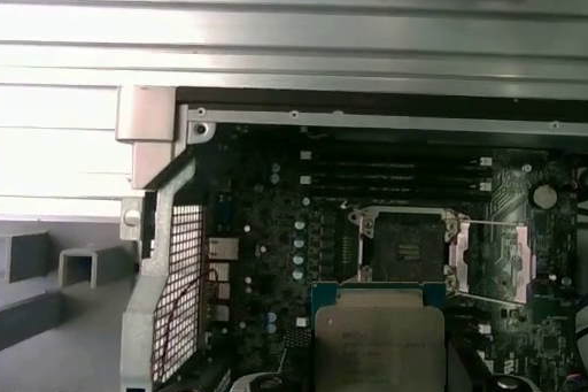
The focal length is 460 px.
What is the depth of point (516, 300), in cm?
33.6
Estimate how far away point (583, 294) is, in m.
0.393
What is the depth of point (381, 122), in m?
0.241
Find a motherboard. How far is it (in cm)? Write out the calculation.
Position in the image: (311, 207)
Endpoints: (208, 246), (574, 272)
Apparent size = sqrt((574 - 208)^2 + (272 - 246)^2) = 367 px
Real size ≈ 30.2 cm
Distance = focal length * real size / apparent size = 460 * 30.2 / 367 = 37.9 cm
